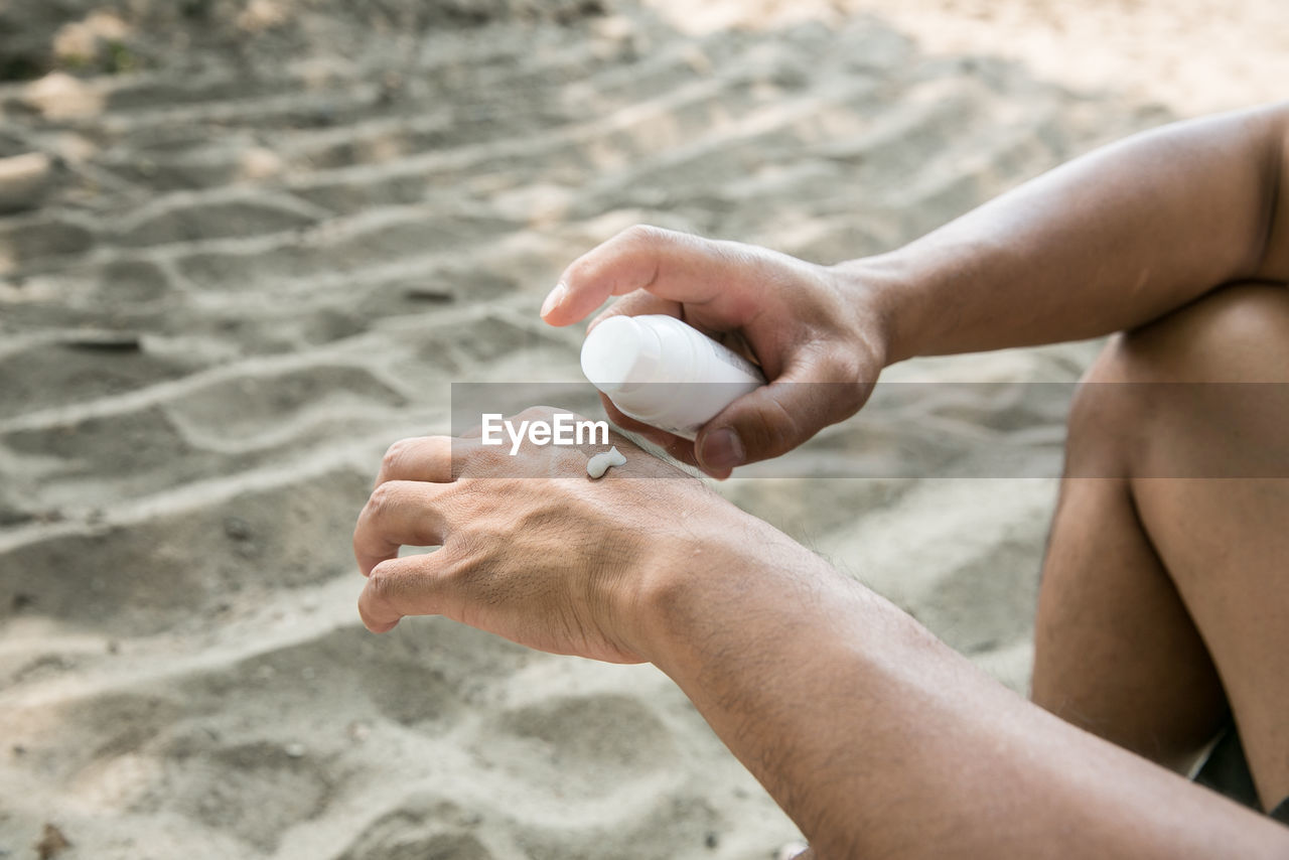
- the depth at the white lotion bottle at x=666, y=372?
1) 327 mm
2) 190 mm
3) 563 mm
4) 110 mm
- 3)
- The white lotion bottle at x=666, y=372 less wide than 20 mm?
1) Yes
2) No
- 2)
